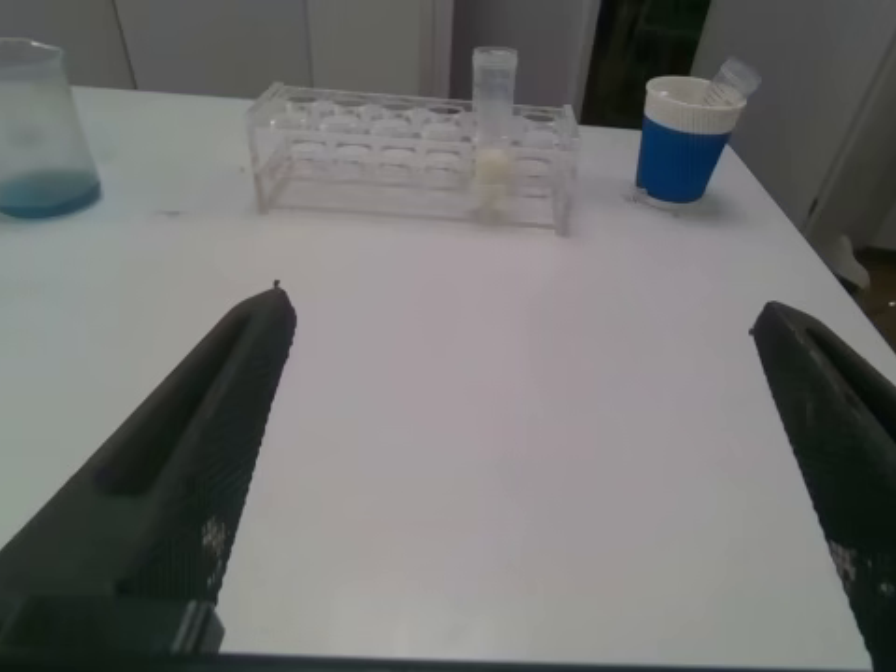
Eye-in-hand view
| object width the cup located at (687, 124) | 0.06 m |
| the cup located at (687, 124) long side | 0.10 m |
